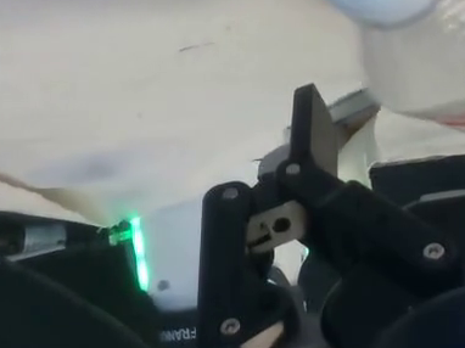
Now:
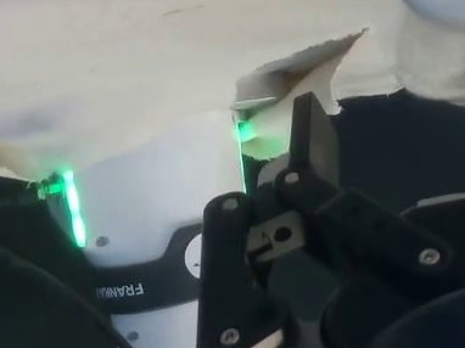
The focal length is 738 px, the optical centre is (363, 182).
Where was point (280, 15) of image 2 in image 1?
[295, 54]
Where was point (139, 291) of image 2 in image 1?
[194, 335]
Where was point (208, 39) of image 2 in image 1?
[235, 81]
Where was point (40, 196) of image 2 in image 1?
[111, 242]
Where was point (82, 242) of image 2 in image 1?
[145, 286]
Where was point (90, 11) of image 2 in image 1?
[97, 47]
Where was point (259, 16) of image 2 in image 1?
[274, 55]
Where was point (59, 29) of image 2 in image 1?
[77, 67]
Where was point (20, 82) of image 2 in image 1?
[71, 126]
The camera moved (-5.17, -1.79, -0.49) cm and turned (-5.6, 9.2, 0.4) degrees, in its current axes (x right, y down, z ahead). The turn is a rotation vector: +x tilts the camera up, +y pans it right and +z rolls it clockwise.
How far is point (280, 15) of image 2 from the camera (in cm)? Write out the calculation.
Same point in image 1: (295, 54)
Lens distortion: small
With the camera's turn undone = (295, 54) rotated by (5.6, -9.2, -0.4) degrees = (168, -26)
Disparity in x = 168 - 280 = -112 px
Pixels from centre = 168 - 363 = -195 px
Depth = (focal length * move right - pixels from centre * move ahead) / disparity = (738 * (-5.17) - (-195) * (-0.49)) / (-112) = (-3815.46 - 95.55) / (-112) = -3911.01 / (-112) = 34.9 cm
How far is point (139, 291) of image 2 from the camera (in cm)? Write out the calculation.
Same point in image 1: (194, 335)
Lens distortion: small
With the camera's turn undone = (194, 335) rotated by (5.6, -9.2, -0.4) degrees = (68, 268)
Disparity in x = 68 - 139 = -71 px
Pixels from centre = 68 - 363 = -295 px
Depth = (focal length * move right - pixels from centre * move ahead) / disparity = (738 * (-5.17) - (-295) * (-0.49)) / (-71) = (-3815.46 - 144.55) / (-71) = -3960.01 / (-71) = 55.8 cm
